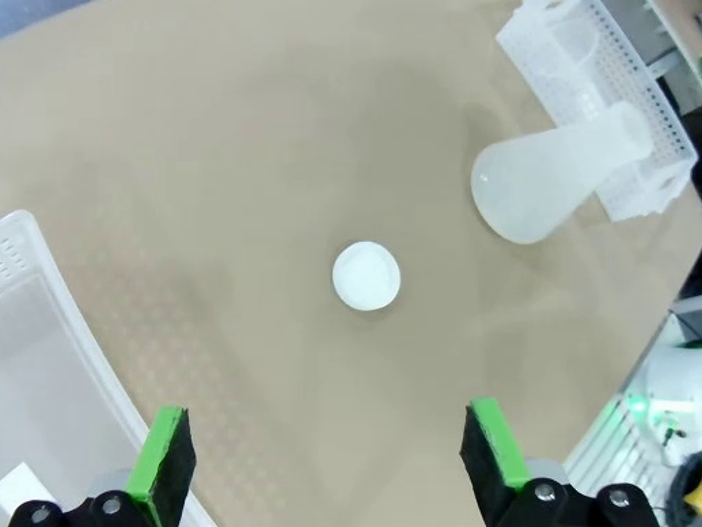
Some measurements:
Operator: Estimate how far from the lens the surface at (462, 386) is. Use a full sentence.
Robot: The surface at (462, 386) sits 39.7 cm from the camera.
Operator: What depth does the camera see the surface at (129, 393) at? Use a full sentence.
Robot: The camera's distance to the surface at (129, 393) comes out to 29.0 cm.
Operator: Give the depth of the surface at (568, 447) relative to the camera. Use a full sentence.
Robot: From where the picture was taken, the surface at (568, 447) is about 43.3 cm away.
